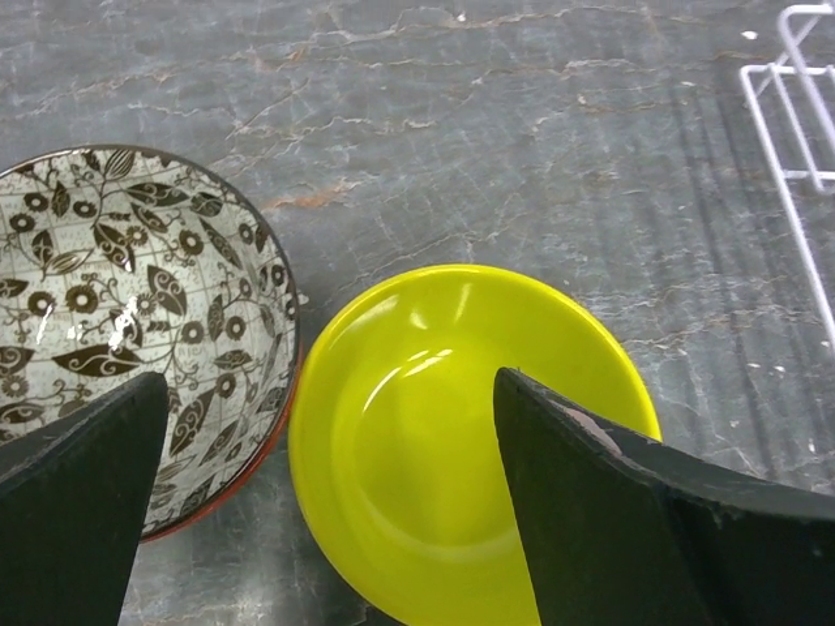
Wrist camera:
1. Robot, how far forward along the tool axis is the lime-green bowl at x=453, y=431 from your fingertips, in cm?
2 cm
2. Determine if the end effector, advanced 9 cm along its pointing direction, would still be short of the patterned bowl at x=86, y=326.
No
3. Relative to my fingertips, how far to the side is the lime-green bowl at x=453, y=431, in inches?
2 in right
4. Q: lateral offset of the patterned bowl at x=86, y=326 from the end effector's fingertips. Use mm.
88 mm left
